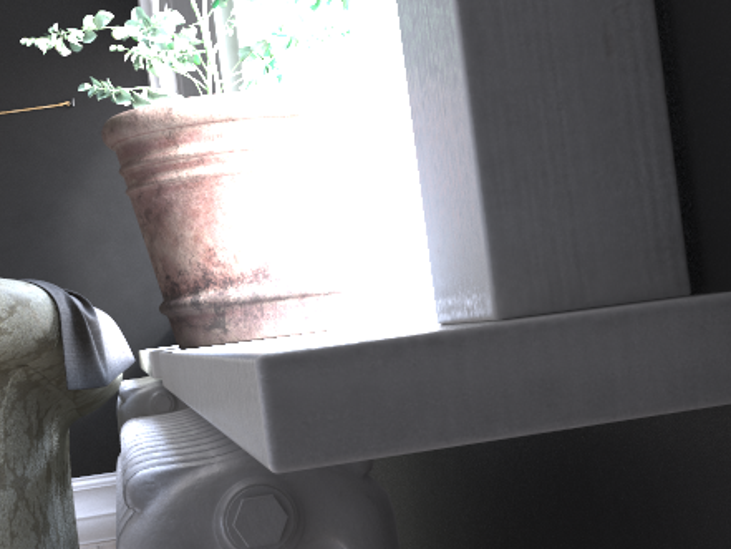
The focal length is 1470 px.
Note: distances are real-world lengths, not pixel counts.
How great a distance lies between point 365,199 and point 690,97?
172 centimetres

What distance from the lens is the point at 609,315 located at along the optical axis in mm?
856

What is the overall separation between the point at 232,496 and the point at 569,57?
0.54 m

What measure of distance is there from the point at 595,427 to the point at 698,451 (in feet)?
0.72

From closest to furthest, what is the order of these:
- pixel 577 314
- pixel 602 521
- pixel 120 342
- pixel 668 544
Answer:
pixel 577 314 → pixel 668 544 → pixel 602 521 → pixel 120 342

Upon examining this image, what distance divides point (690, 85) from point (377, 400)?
0.29 metres

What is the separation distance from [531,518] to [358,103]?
1.33 metres

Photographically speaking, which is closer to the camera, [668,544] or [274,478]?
[668,544]

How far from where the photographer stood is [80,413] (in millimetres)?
4321

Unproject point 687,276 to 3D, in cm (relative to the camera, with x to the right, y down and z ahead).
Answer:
(21, 0, 94)

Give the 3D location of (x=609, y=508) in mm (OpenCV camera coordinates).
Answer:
(199, 192, 1186)

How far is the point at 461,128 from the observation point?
0.95 m

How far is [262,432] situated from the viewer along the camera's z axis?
83 cm

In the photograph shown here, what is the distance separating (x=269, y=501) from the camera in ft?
4.21

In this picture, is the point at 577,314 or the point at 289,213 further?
the point at 289,213

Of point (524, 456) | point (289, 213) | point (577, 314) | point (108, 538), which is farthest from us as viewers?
point (108, 538)

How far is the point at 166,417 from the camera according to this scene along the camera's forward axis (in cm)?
218

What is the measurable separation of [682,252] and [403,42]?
28cm

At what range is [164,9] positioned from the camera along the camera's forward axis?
4450mm

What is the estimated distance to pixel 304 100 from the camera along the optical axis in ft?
6.86

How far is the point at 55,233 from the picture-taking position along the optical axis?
7.44m

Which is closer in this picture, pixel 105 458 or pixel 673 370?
pixel 673 370

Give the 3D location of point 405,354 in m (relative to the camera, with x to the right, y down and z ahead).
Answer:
(0.02, 0.05, 0.83)
